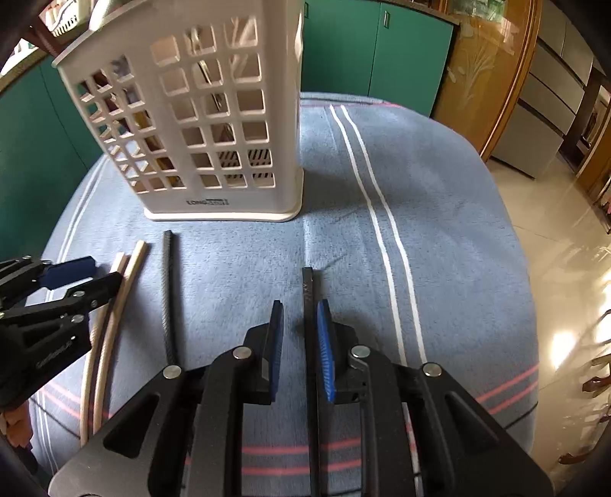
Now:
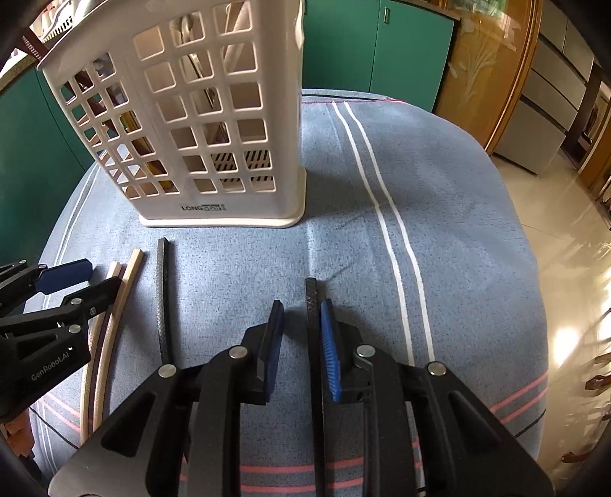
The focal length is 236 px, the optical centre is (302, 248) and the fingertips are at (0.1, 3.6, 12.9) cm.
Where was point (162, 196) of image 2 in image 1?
[168, 191]
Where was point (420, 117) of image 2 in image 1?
[414, 120]
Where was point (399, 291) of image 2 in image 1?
[389, 281]
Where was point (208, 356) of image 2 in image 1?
[209, 340]
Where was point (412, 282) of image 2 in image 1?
[402, 273]
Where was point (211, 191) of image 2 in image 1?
[216, 186]
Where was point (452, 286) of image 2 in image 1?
[440, 278]
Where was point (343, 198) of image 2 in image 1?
[338, 195]
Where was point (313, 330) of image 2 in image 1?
[309, 319]
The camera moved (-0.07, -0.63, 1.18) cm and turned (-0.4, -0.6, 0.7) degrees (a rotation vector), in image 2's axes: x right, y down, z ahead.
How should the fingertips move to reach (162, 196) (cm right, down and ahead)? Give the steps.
Match in image 1: (168, 191)
Lens distortion: too large to triangulate
Estimated depth ≈ 13.6 cm
Right of the camera ≈ -9.5 cm
Down from the camera ≈ -3.5 cm
From the fingertips = (right, down, depth) - fingertips = (-9.5, -3.5, 13.6) - (0.1, 3.6, 12.9) = (-9.6, -7.1, 0.7) cm
Is that point where the fingertips would close? no
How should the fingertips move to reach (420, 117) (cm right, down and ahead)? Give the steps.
Match in image 1: (414, 120)
Lens distortion: too large to triangulate
Estimated depth ≈ 22.3 cm
Right of the camera ≈ 14.1 cm
Down from the camera ≈ -15.7 cm
From the fingertips = (right, down, depth) - fingertips = (14.1, -15.7, 22.3) - (0.1, 3.6, 12.9) = (14.0, -19.3, 9.4) cm
Is that point where the fingertips would close? no
